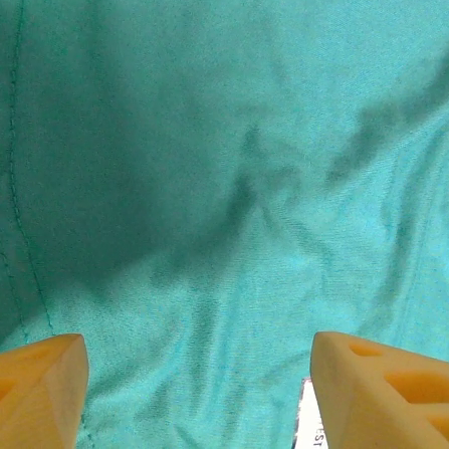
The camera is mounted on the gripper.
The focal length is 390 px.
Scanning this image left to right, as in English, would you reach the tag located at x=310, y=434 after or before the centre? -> After
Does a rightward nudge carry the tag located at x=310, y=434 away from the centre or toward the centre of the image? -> Away from the centre
